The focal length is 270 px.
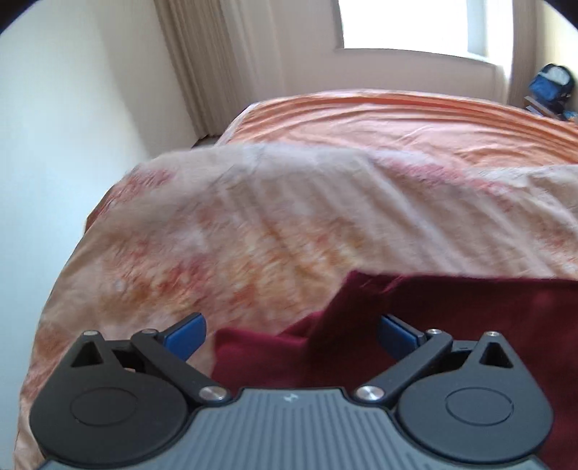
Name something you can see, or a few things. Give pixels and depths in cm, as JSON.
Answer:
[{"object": "dark red garment", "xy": [452, 318], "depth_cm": 17.6}, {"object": "orange sheet", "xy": [397, 119], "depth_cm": 77.9}]

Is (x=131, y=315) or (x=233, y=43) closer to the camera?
(x=131, y=315)

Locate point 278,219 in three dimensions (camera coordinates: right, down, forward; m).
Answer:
(-0.014, -0.034, 0.293)

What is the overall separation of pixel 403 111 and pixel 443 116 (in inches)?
6.21

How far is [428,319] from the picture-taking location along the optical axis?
0.178 metres

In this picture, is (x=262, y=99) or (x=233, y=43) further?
(x=262, y=99)

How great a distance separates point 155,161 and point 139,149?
1.434 metres

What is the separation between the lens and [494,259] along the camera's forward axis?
228 mm

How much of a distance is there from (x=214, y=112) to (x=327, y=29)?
1221mm

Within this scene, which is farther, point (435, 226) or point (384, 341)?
point (435, 226)

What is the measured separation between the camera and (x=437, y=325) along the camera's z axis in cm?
17.7

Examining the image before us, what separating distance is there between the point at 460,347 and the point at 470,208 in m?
0.256

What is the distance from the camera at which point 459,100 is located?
0.859m

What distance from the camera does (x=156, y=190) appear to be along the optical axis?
338mm

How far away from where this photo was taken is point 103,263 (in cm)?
28.1

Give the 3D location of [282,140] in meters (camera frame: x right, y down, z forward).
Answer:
(-0.027, -0.334, 0.762)

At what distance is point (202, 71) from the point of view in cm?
177.6

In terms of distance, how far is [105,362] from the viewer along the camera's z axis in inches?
2.56
